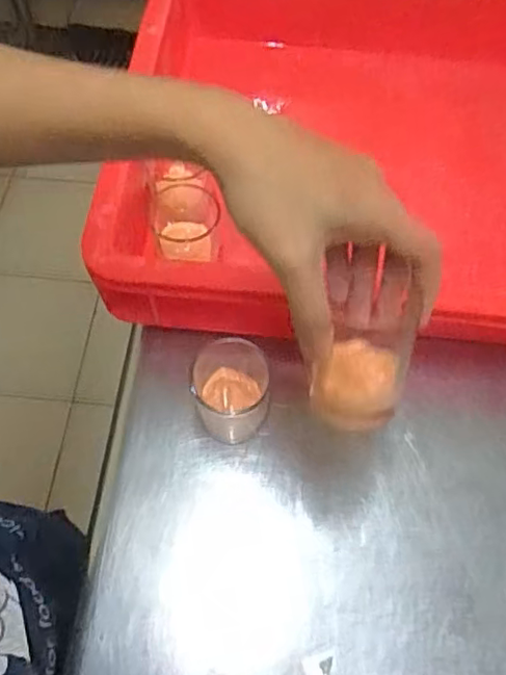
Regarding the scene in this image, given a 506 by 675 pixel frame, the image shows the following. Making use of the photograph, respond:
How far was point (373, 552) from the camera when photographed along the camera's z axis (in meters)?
0.40

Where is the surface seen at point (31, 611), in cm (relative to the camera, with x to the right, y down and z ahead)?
(-12.8, 15.7, 36.6)

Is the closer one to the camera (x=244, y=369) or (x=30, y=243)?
(x=244, y=369)

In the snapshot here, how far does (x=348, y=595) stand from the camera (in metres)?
0.39

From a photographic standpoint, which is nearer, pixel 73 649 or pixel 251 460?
pixel 73 649

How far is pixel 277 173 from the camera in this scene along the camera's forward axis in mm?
246

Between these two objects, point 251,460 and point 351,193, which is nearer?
point 351,193

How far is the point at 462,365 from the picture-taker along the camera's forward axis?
0.45m

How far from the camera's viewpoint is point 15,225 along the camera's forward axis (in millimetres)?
1488

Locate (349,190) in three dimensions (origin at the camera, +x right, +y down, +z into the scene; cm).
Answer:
(3.9, -6.0, 25.3)

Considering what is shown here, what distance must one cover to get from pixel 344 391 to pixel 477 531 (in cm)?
17.5

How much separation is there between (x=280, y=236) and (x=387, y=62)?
0.42 meters

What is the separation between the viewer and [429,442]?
42.6cm

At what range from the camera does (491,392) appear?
0.45 metres

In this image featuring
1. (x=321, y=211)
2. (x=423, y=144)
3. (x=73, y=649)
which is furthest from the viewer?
(x=423, y=144)

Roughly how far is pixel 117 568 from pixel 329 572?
0.430 ft

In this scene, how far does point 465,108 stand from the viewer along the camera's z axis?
0.57 m

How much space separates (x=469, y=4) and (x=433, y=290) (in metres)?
0.41

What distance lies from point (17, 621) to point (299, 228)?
0.686 feet

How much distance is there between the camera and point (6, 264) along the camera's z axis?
146.5 centimetres

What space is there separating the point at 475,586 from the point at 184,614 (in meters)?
0.18

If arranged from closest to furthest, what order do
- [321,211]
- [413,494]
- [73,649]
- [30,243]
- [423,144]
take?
[321,211] → [73,649] → [413,494] → [423,144] → [30,243]

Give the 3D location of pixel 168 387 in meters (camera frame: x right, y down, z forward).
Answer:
(-0.059, 0.034, 0.438)
